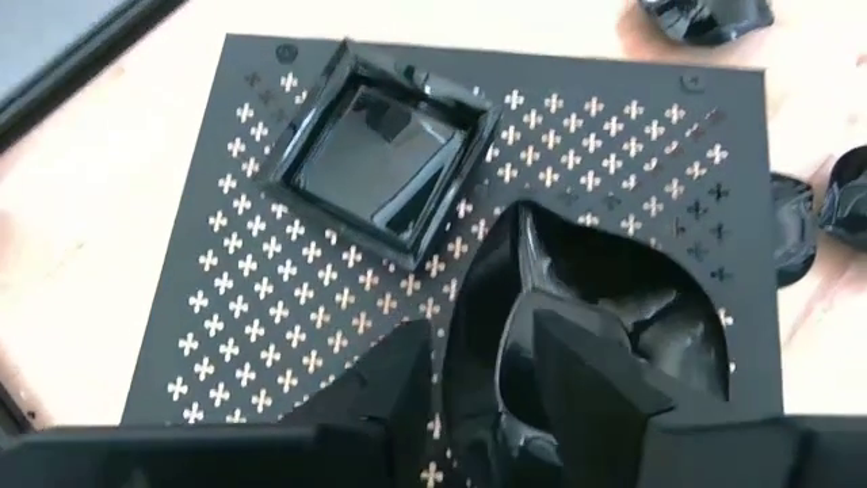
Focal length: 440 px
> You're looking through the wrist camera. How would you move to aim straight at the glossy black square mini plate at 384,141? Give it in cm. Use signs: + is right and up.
-2.9, 3.8
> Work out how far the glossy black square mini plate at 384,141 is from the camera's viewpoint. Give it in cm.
15.4
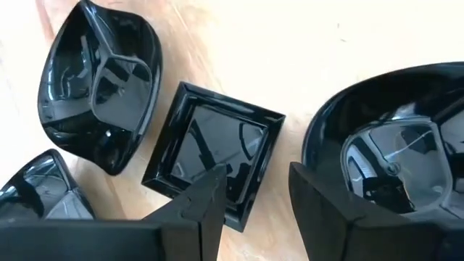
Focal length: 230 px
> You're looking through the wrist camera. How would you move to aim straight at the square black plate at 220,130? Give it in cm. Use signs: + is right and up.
-1.8, 0.8
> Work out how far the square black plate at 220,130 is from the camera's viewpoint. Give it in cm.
13.7
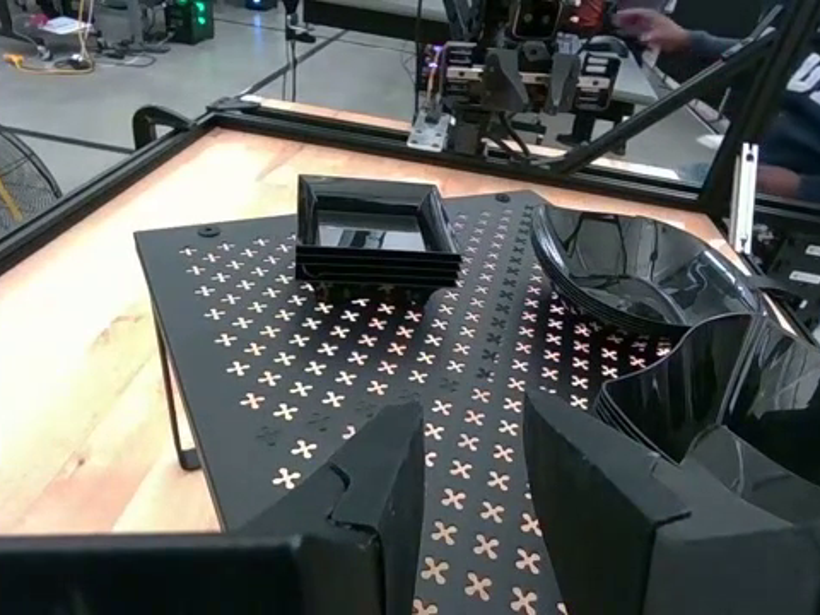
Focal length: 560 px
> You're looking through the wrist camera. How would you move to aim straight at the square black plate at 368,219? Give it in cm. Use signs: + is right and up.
-3.2, 1.0
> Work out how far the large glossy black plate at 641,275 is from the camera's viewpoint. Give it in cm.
24.5
